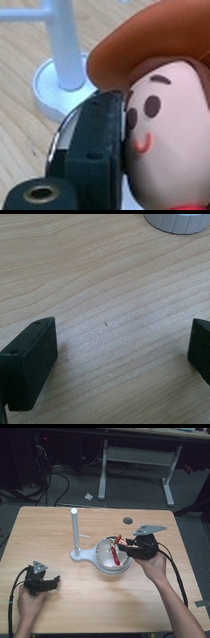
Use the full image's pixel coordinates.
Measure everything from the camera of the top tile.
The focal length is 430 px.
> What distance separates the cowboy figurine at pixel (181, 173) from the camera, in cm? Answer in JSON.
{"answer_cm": 8.8}
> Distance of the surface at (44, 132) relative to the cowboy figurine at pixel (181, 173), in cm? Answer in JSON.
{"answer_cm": 23.6}
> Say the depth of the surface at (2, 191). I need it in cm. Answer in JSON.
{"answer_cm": 28.9}
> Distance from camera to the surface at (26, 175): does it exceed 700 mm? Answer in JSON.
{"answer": false}
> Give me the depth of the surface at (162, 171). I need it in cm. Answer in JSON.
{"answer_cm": 8.9}
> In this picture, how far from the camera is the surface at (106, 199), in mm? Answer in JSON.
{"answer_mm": 77}
